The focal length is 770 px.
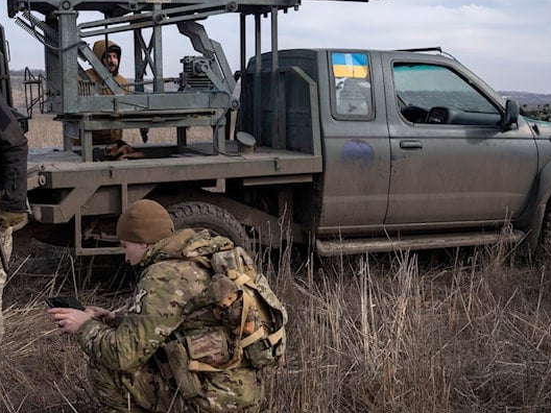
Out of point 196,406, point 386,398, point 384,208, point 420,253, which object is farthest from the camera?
point 420,253

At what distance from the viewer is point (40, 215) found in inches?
183

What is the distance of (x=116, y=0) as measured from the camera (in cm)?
517

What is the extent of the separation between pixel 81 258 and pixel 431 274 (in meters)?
2.66

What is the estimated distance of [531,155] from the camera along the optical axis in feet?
20.1

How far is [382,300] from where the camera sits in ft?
14.8

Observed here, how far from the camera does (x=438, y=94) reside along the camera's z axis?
241 inches

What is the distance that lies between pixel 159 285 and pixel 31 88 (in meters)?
3.25

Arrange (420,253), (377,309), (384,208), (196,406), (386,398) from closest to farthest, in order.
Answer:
(196,406), (386,398), (377,309), (384,208), (420,253)

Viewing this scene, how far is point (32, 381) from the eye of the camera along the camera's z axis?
3612 millimetres

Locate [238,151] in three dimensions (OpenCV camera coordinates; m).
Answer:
(-0.28, -0.41, 5.70)

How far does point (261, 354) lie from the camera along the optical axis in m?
2.75

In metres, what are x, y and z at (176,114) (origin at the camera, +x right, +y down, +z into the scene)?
(-0.68, -0.64, 5.24)

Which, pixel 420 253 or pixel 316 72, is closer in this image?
pixel 316 72

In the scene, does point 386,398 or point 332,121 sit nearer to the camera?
point 386,398

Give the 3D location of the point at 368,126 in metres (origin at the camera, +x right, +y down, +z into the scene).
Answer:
(0.66, -0.57, 5.61)

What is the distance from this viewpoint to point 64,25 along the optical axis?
196 inches

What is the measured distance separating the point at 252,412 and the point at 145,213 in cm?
85

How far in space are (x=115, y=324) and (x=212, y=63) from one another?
3.01m

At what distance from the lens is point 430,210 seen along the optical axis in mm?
5859

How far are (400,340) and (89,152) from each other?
2.37m

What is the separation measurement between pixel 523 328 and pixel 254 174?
1.91m
